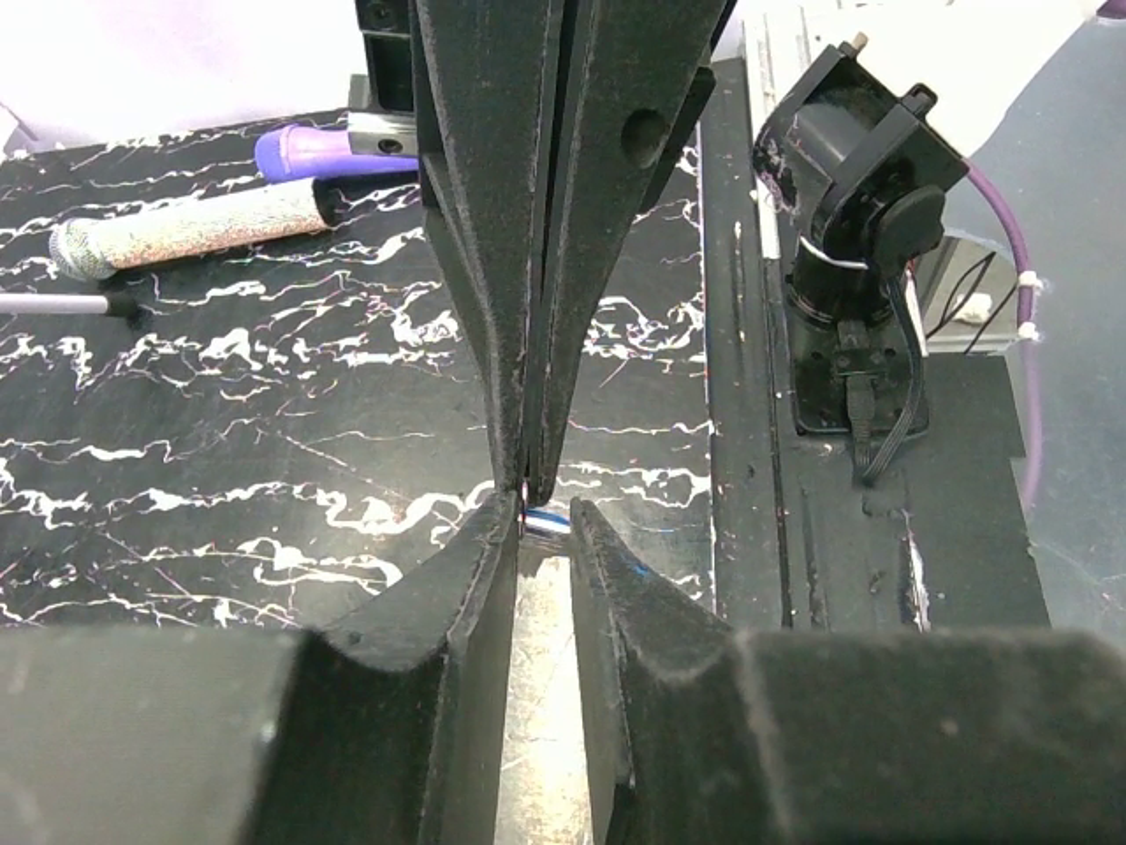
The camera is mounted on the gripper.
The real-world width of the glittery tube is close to 1.6 in.
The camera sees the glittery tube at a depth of 21.2 in.
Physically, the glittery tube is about 8.7 in in length.
